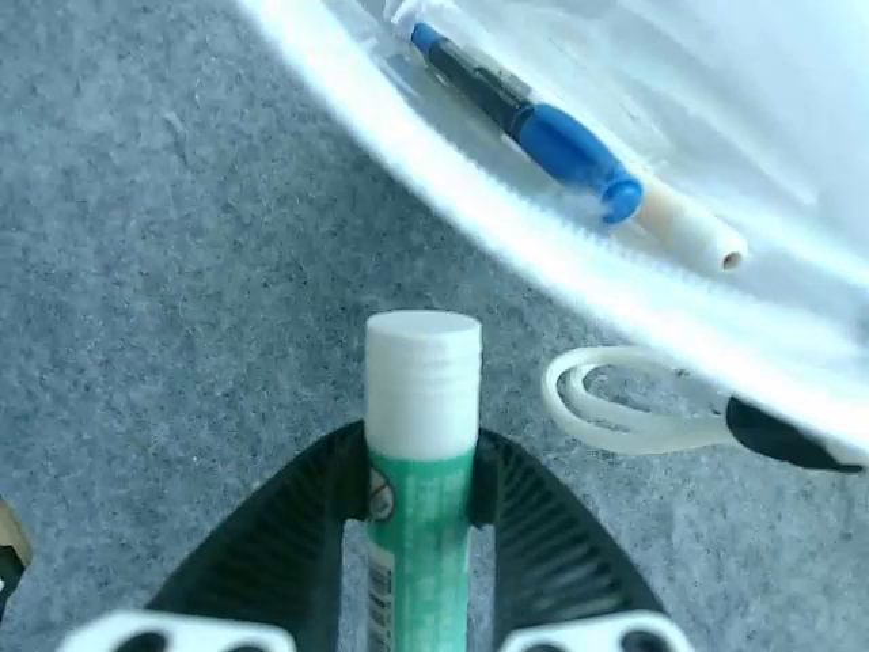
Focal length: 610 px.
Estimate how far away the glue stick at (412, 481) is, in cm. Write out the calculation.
True span ≈ 1.8 cm
Edges: (370, 481), (470, 481)
Apparent span = 470 - 370 = 100 px
Distance from the camera = focal length · true span / apparent span = 610 · 1.8 / 100 = 11.0 cm
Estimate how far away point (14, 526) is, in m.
0.206
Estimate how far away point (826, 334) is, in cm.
25.6
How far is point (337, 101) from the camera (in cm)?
24.8
